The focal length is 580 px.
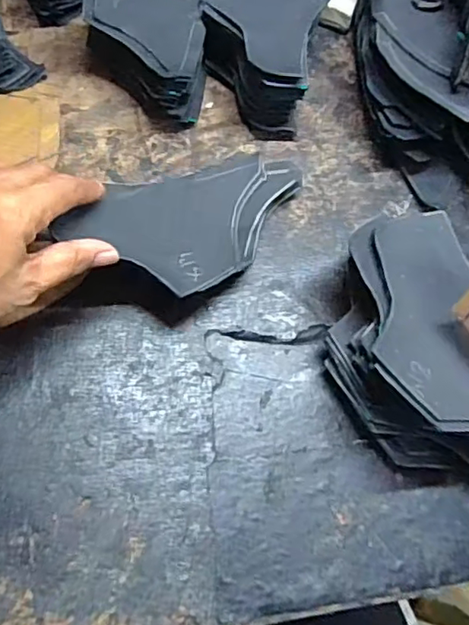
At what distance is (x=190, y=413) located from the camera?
36.0 centimetres

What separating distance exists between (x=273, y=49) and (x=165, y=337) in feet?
0.708

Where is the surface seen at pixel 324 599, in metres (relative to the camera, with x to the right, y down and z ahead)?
(0.046, 0.148, 0.338)

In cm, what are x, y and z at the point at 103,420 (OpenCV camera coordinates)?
(-7.9, 6.2, 35.1)

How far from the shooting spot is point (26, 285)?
0.925 ft

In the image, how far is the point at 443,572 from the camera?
35.4 cm

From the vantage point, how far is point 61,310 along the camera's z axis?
1.214 feet

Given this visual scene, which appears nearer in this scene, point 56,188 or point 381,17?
point 56,188

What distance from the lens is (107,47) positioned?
42.5 cm

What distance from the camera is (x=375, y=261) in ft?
1.150

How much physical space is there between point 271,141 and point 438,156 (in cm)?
12.5

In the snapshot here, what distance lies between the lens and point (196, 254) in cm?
35.7

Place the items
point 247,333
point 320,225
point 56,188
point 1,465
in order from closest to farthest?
point 56,188 → point 1,465 → point 247,333 → point 320,225

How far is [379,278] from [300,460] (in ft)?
0.381

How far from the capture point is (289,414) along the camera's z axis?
0.370 m

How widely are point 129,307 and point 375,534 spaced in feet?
0.635

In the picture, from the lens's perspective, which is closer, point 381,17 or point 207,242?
point 207,242

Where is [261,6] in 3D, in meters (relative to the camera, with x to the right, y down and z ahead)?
(0.021, -0.230, 0.407)

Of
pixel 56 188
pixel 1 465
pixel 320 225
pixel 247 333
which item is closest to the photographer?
pixel 56 188

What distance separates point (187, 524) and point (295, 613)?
70 millimetres

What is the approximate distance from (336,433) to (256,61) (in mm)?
250

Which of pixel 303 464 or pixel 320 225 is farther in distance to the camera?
pixel 320 225

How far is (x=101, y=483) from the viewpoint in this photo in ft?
1.110
